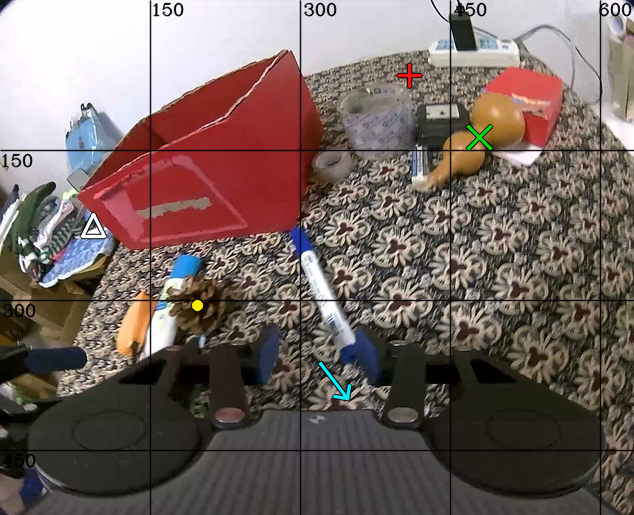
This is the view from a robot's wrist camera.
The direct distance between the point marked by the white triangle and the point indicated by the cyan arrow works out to 70.3 cm.
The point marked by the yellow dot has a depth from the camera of 22.6 cm.
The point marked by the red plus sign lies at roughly 42.0 cm from the camera.
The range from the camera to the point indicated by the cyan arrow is 17.2 cm.
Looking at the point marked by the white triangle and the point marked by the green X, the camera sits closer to the point marked by the green X.
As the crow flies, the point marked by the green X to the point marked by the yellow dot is 28.8 cm.
